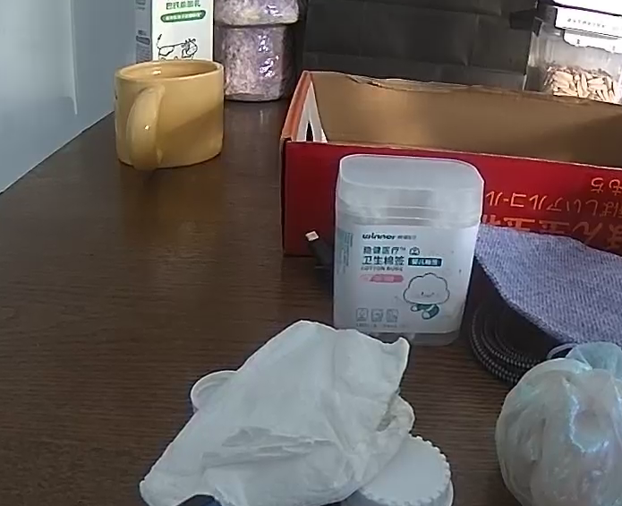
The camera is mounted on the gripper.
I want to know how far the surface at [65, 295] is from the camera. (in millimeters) 364 millimeters
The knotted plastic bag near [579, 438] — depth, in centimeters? 19.1 centimeters
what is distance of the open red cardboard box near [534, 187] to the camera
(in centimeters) 37.3 centimeters
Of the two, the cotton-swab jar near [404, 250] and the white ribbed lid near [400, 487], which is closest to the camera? the white ribbed lid
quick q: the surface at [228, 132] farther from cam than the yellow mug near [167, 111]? yep
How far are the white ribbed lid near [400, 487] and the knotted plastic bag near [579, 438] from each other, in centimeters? 6.2 centimeters
